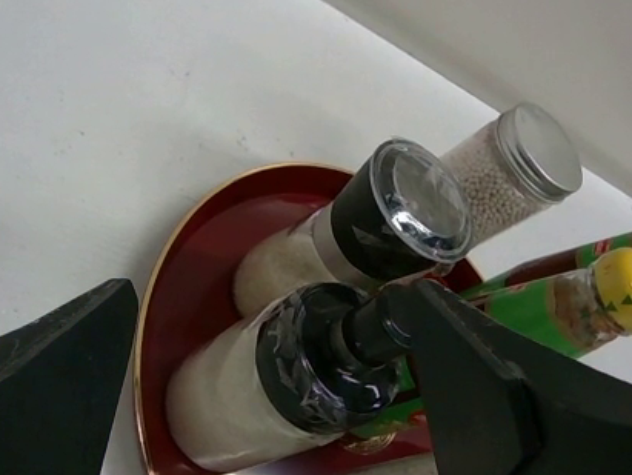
Say the depth of point (532,318).
=> approximately 25.1 cm
How far away from the viewer does point (335,286) sit?
=> approximately 24.6 cm
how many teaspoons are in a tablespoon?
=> there are three teaspoons in a tablespoon.
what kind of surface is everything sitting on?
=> a plain white surface
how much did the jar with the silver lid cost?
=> i can't tell its price from a photo.
How far is the black-capped shaker at (303,357) from me, looking through this camera?
=> approximately 22.1 cm
What's the straight distance from point (285,25) over to the black-capped shaker at (303,357)?
=> approximately 36.3 cm
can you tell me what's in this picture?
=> a dark gripper is reaching over a round red tray holding black-topped containers and bottles, with a clear silver-lidded jar of small pale grains next to it.
